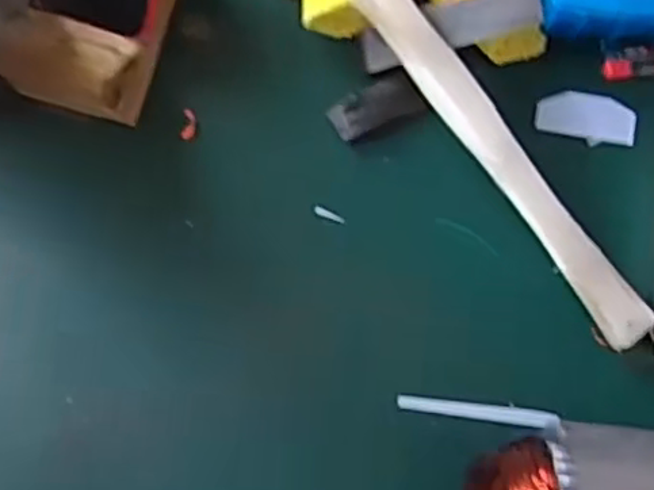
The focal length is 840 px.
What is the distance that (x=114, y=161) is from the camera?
590 mm

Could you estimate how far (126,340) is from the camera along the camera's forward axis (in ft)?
1.92

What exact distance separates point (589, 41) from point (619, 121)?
0.06m

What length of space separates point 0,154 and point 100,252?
9.3 cm

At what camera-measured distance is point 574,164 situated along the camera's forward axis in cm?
60.7

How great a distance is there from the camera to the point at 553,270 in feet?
1.79

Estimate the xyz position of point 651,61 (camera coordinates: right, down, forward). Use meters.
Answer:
(0.231, -0.130, 0.581)

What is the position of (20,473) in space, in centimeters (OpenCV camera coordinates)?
(-19.9, 14.9, 56.4)

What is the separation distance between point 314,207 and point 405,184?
6.5 cm

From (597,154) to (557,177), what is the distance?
3.7 centimetres

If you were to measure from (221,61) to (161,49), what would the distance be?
4.3 centimetres

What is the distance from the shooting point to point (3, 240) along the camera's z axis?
58.6cm

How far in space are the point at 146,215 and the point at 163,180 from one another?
0.03 meters

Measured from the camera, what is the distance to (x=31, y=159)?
0.59 m

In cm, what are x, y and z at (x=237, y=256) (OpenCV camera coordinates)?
(-6.1, 0.8, 58.8)

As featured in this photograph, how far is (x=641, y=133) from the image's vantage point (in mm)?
564

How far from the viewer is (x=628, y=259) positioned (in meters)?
0.56

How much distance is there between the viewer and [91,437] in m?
0.57
